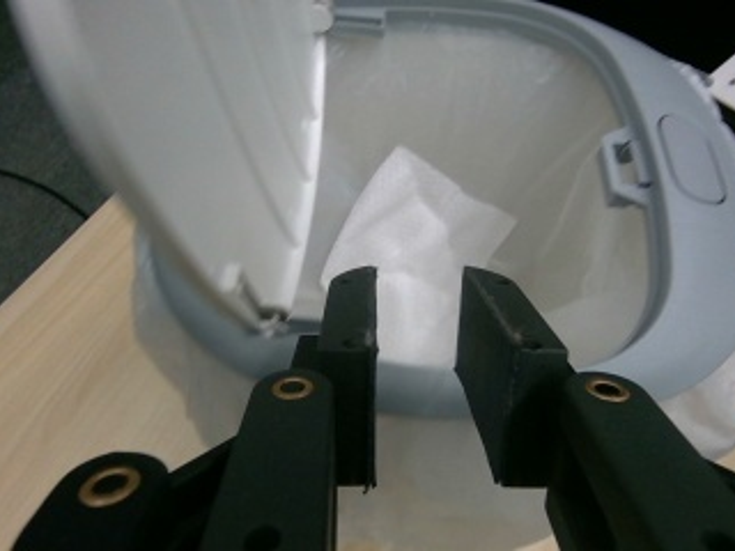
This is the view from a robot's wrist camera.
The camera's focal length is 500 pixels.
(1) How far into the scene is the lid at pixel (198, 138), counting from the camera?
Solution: 11.0 cm
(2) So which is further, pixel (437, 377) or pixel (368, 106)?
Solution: Pixel (368, 106)
